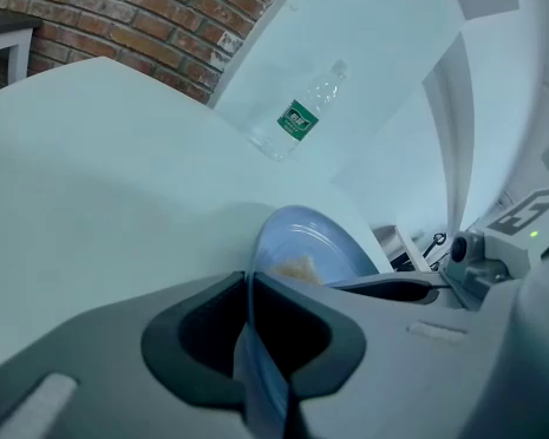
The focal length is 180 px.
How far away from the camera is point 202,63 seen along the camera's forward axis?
1.161 ft

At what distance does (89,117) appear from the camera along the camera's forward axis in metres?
0.101

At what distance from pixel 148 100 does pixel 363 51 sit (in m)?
0.451

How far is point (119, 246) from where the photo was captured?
89 millimetres

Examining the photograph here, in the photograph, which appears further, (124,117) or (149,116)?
(149,116)

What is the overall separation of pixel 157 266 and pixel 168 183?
0.079 meters

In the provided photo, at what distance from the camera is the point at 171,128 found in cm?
18.9

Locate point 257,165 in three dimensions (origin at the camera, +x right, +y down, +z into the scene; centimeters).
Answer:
(-2.7, -9.1, 29.1)

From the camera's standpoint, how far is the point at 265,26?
220 mm

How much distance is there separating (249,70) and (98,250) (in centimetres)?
37.4

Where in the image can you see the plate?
(317, 240)

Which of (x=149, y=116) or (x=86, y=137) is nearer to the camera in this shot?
(x=86, y=137)

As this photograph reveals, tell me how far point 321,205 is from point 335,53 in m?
0.332

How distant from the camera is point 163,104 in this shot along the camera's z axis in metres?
0.204

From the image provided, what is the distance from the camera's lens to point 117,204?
9.9cm

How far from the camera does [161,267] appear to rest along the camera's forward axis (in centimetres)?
10.5

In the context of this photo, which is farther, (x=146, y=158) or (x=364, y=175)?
(x=364, y=175)

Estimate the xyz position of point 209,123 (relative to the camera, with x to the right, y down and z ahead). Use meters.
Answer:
(-0.111, -0.168, 0.268)
